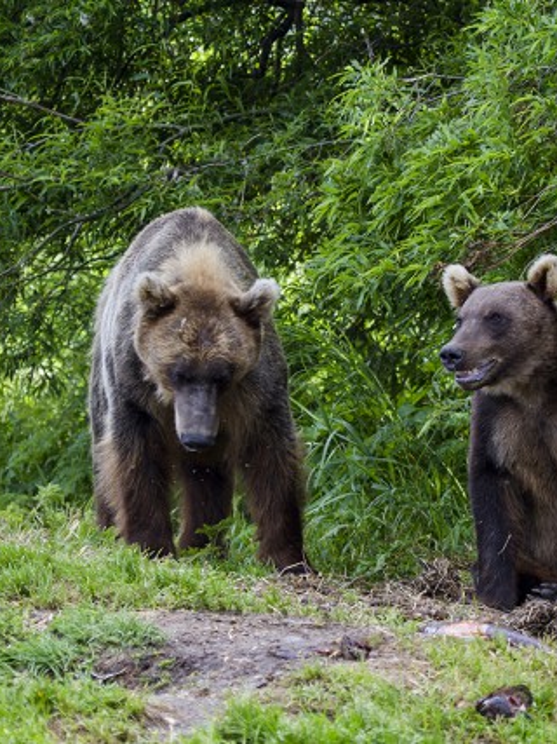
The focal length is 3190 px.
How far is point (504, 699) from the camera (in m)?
9.375
